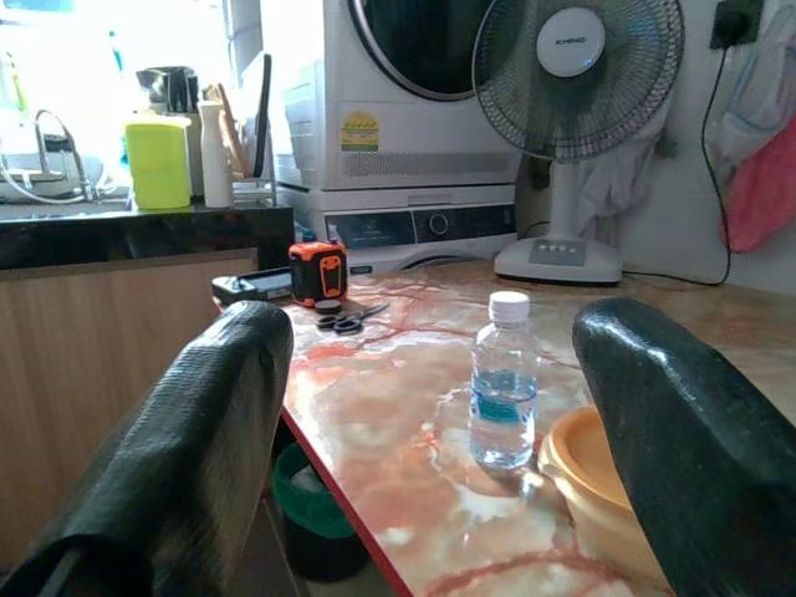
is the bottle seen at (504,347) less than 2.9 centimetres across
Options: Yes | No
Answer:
No
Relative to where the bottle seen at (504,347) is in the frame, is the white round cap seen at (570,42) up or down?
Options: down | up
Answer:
up
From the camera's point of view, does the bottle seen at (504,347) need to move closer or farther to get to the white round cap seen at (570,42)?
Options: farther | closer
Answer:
farther
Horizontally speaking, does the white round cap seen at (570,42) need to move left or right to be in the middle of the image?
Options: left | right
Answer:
left
